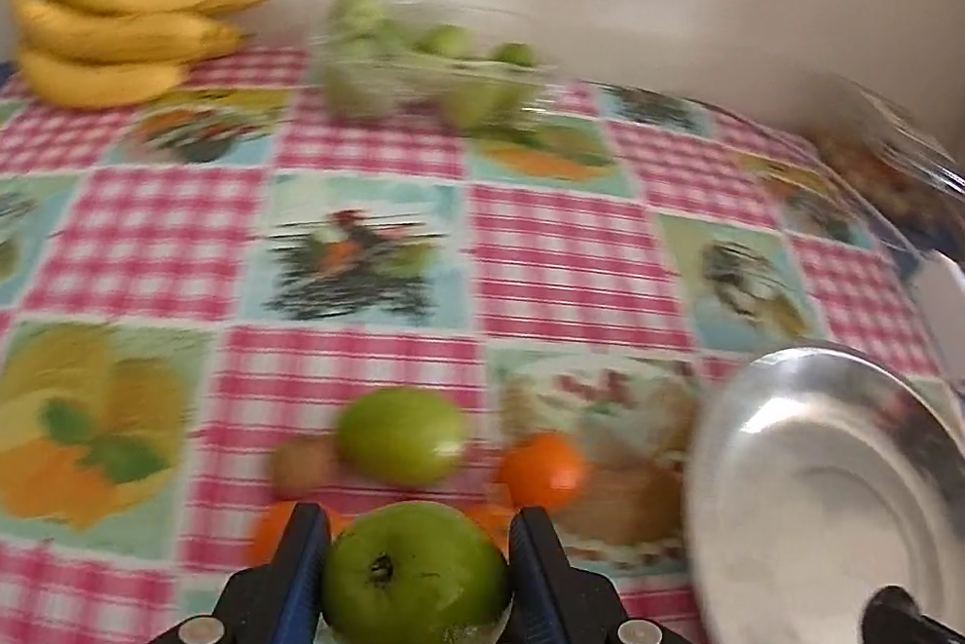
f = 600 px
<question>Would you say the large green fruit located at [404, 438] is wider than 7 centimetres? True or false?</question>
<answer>false</answer>
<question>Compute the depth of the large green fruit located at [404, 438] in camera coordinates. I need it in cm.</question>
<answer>about 21.9 centimetres</answer>
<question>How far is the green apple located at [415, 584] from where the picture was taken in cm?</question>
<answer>about 9.5 centimetres</answer>
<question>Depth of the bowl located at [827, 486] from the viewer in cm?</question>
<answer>about 25.6 centimetres</answer>
